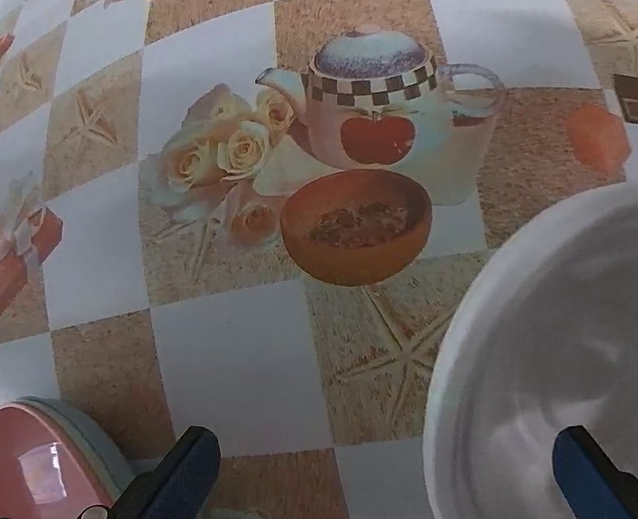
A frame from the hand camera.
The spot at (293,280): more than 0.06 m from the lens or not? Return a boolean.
True
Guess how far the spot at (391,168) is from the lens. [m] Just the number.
0.140
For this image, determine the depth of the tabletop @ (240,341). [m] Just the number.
0.146
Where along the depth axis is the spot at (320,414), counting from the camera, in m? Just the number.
0.139
